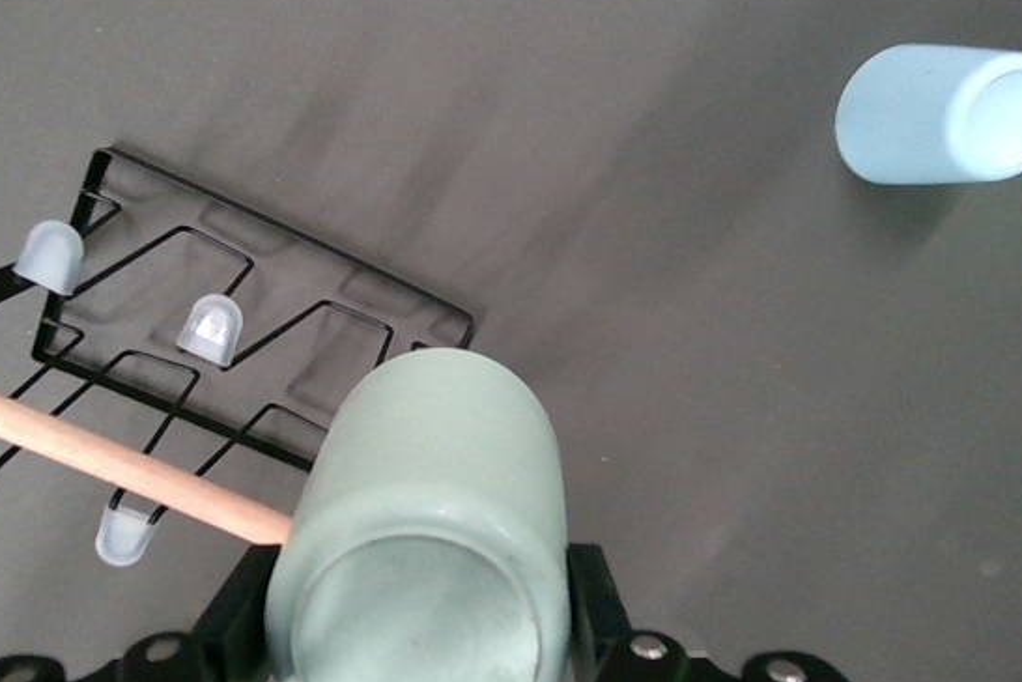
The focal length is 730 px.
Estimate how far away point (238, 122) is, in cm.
39.2
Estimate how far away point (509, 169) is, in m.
0.407
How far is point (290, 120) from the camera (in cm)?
39.3
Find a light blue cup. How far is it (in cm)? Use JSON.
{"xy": [942, 114], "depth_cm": 33.5}
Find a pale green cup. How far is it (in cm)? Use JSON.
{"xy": [434, 527], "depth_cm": 12.4}
